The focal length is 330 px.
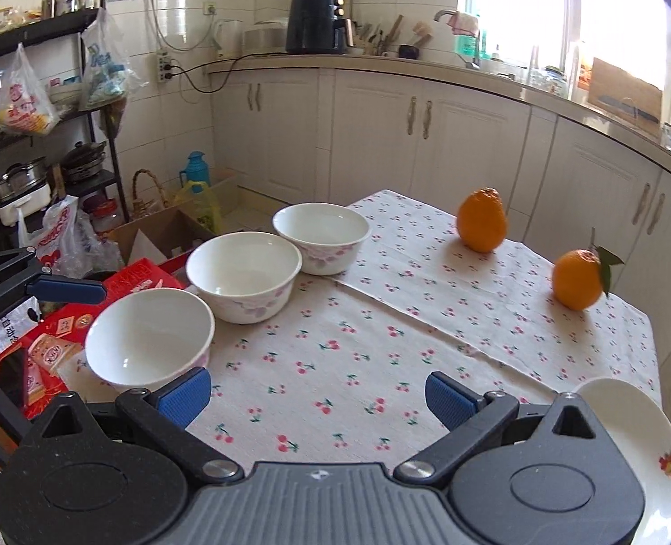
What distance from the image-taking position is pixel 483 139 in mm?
953

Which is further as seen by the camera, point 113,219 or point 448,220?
point 113,219

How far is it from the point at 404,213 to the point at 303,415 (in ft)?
1.311

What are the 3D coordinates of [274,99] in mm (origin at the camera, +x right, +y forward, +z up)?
(-269, 1381, 806)

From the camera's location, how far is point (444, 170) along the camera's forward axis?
1.092m

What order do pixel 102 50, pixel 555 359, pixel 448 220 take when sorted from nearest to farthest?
1. pixel 555 359
2. pixel 448 220
3. pixel 102 50

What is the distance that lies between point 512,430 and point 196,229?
1.081m

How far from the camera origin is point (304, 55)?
3.787 feet

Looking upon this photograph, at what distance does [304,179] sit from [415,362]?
133.9cm

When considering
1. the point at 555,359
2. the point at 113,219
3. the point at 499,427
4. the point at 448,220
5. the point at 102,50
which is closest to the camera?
the point at 499,427

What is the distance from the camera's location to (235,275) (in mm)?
346

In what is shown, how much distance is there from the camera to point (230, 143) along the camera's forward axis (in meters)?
1.702

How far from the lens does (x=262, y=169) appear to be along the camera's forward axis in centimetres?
164.6

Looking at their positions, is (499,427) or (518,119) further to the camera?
(518,119)

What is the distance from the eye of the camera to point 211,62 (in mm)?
1442

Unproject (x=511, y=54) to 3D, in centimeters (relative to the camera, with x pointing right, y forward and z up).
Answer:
(80.1, 111.6, 99.5)

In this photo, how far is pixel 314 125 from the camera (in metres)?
1.332

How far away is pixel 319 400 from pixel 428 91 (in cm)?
108.0

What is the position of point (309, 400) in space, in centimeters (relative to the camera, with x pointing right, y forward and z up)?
(-2.0, 25.2, -10.2)

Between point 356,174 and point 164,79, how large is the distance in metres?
1.093

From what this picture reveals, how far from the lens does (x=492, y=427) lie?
70 millimetres

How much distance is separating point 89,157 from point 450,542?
155.6 centimetres

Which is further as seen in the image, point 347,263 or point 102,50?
point 102,50
